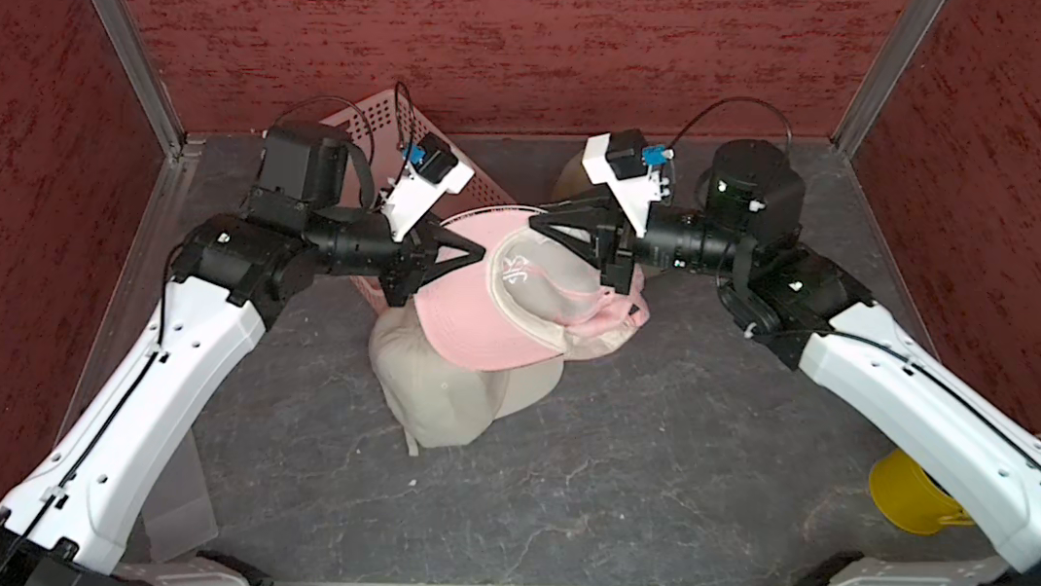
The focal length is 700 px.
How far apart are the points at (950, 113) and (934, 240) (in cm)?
18.9
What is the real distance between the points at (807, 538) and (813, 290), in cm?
44.9
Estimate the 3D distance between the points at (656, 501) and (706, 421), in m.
0.13
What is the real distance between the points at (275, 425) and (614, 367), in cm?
45.5
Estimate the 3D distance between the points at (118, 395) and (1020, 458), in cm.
56.8
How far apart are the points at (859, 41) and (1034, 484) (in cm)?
85.3
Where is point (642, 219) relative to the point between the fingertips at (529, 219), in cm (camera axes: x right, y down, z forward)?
9.2, -0.1, -6.2
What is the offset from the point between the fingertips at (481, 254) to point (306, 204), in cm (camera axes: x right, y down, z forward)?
-13.5, -4.9, -14.2
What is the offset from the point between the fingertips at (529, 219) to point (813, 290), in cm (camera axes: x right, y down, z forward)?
21.2, 5.2, -12.1
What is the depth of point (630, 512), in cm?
84.5
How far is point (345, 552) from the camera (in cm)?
81.6
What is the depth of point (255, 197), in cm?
56.0
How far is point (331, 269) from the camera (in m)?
0.60
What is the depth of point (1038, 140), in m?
0.85
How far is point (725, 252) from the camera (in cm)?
57.0
